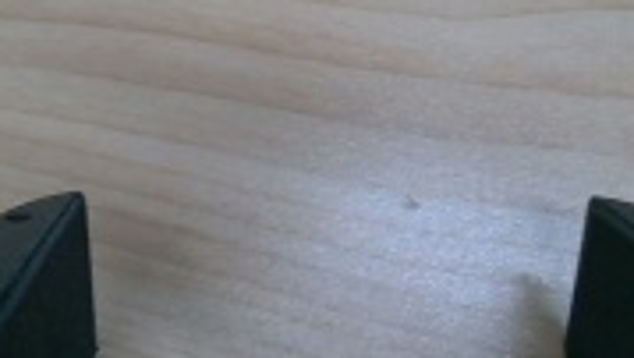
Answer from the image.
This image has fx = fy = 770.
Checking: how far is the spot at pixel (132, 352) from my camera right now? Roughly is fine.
104 mm
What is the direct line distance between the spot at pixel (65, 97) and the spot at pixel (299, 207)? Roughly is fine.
41 mm
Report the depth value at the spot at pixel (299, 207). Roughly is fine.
114 mm
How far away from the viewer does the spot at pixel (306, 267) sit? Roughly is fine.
111 mm
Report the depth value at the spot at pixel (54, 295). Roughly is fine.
79 mm
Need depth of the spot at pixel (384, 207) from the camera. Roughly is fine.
115 mm
